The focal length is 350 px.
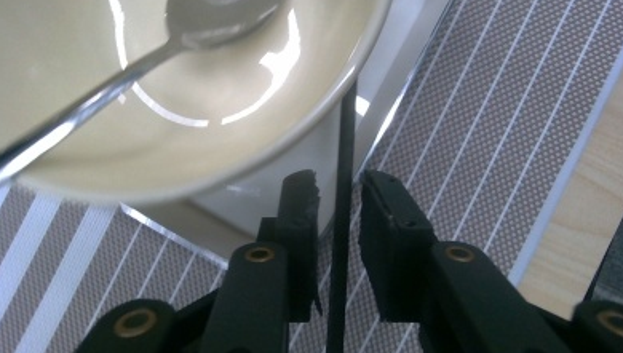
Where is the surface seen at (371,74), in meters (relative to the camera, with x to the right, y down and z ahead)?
(0.024, -0.041, 0.140)

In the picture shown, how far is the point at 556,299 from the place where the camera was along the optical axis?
156mm

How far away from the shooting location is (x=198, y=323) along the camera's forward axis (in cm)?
6.3

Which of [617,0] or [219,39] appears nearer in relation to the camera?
[219,39]

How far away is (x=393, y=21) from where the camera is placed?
14.0 centimetres

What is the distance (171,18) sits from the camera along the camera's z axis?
0.111 meters

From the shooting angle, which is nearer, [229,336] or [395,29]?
[229,336]

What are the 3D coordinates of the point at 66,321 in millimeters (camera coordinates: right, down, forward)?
(-101, 60, 141)

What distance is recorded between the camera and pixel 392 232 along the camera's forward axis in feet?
0.241

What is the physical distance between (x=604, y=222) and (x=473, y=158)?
0.234 feet

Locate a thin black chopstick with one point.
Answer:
[344, 214]

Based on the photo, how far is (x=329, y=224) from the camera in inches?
5.46

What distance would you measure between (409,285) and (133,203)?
0.200 ft

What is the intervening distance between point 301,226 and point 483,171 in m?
0.099

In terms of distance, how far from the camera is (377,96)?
5.51 inches

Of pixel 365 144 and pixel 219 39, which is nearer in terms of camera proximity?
pixel 219 39

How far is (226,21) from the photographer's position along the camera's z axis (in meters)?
0.115

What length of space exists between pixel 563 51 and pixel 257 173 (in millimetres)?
134
